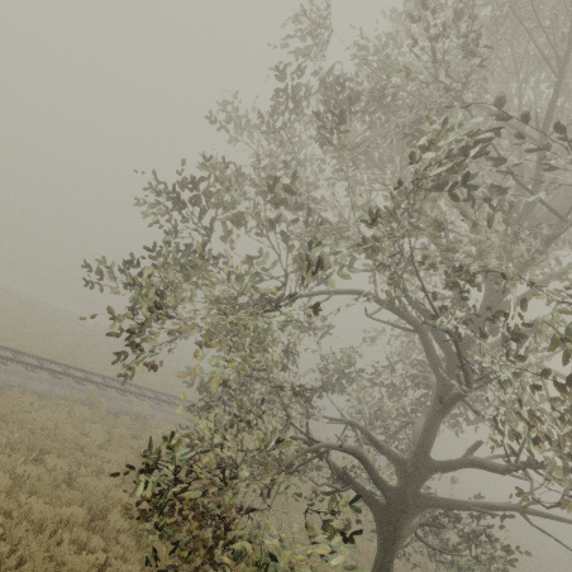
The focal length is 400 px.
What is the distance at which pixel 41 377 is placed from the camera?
15986mm

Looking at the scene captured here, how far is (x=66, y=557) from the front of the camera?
23.6ft

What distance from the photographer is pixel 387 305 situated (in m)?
8.00

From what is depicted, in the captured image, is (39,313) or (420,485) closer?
(420,485)

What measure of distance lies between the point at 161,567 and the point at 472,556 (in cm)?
810

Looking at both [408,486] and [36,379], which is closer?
[408,486]

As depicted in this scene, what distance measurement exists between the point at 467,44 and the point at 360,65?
16.7 feet

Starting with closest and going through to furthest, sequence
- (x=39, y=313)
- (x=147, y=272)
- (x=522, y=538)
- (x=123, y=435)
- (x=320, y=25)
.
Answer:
(x=147, y=272)
(x=320, y=25)
(x=123, y=435)
(x=39, y=313)
(x=522, y=538)

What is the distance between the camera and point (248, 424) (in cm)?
861

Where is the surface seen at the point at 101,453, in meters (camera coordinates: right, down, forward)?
(-5.79, 5.31, 12.69)

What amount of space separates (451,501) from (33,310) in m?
34.8

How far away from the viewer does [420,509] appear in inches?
340

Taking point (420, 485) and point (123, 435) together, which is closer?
point (420, 485)

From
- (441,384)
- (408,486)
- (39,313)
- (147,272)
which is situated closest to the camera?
(147,272)

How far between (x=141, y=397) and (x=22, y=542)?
13.0 meters

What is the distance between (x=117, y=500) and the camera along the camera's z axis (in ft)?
32.6

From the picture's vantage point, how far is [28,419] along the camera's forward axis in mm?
12641

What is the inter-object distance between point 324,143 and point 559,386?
5.05 metres

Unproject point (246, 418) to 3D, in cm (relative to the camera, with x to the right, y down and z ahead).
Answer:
(-64, 216, 652)

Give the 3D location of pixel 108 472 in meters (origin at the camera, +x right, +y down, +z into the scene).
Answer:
(-5.07, 5.36, 11.50)

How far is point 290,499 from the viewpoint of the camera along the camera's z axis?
1667 cm
